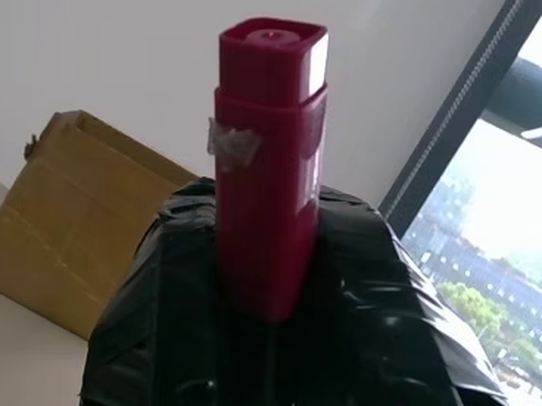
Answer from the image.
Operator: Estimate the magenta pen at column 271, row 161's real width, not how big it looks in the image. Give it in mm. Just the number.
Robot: 11
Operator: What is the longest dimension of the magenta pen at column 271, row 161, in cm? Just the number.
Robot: 3.4
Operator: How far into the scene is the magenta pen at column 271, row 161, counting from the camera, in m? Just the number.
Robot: 0.059
